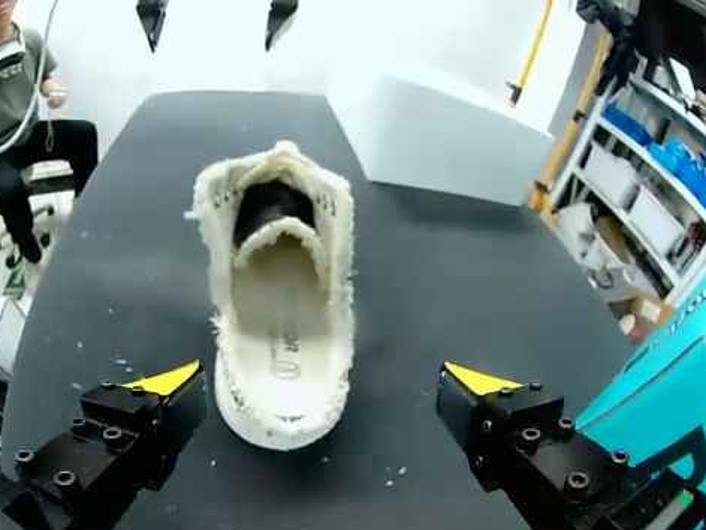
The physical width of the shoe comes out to 74 millimetres.
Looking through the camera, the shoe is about 193 millimetres away.
